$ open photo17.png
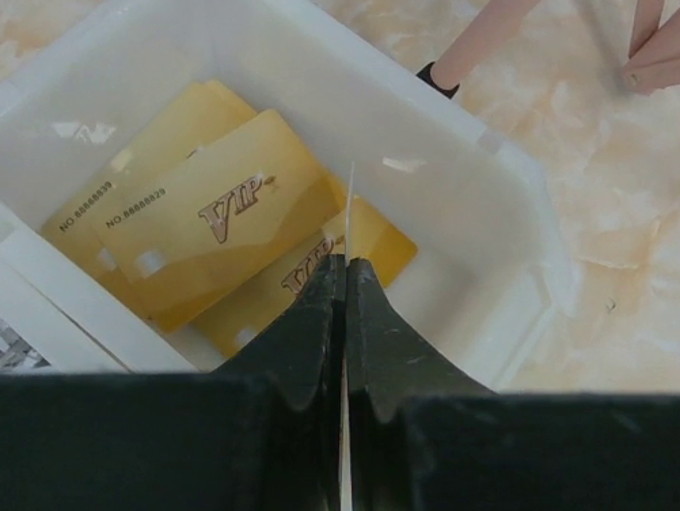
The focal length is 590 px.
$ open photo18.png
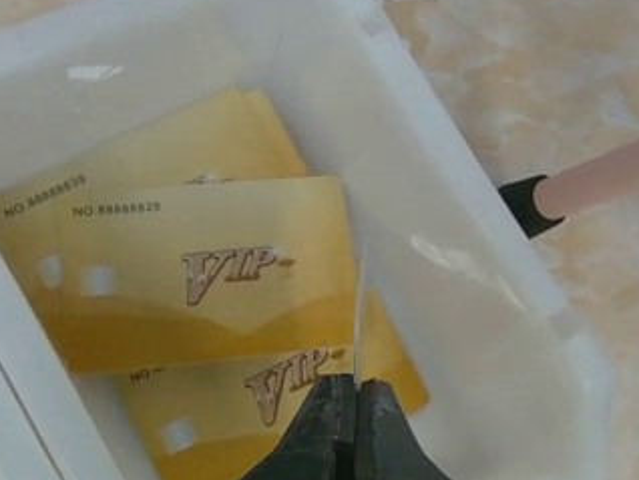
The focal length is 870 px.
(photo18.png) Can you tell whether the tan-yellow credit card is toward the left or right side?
left
